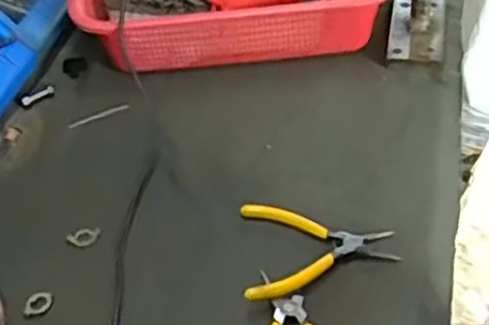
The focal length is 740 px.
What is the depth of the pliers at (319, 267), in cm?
63.0
